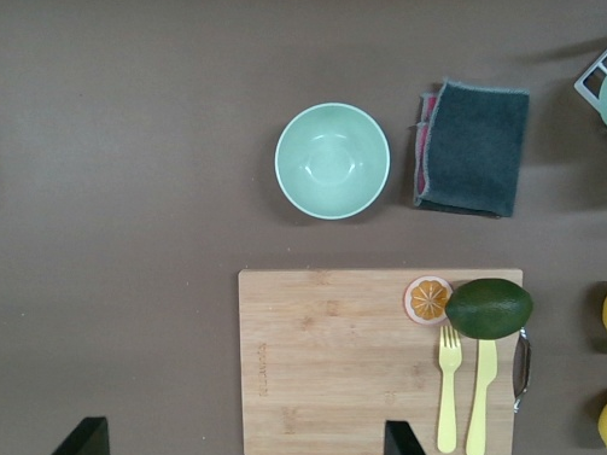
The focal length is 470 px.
Measured left/right from the fingertips, the cutting board located at (x=336, y=361) sits 3 inches to the right.
To be level with the cutting board located at (x=336, y=361), the gripper must still advance 15 inches.
